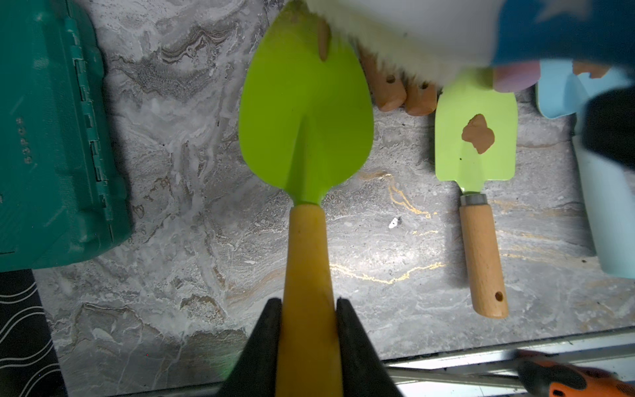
Between the yellow-handled trowel at <306, 120> and the surface at <274, 330>, the one more in the foreground is the surface at <274, 330>.
Judging by eye, the surface at <325, 314> is 0.079 metres from the camera.
The surface at <426, 224> appears at a camera distance of 0.203 metres.
